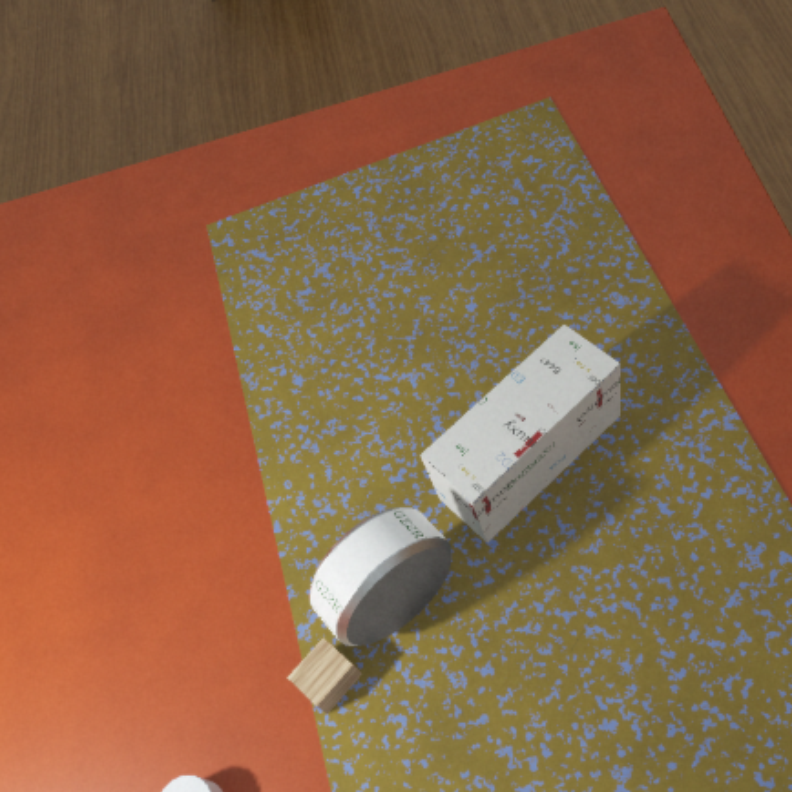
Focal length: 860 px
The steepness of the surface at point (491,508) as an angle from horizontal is 90 deg.
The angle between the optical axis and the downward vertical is 35 deg.
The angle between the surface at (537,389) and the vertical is 90 deg.
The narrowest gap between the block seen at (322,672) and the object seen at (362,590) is 9mm.
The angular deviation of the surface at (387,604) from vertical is 0 deg.
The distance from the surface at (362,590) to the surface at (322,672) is 76mm.
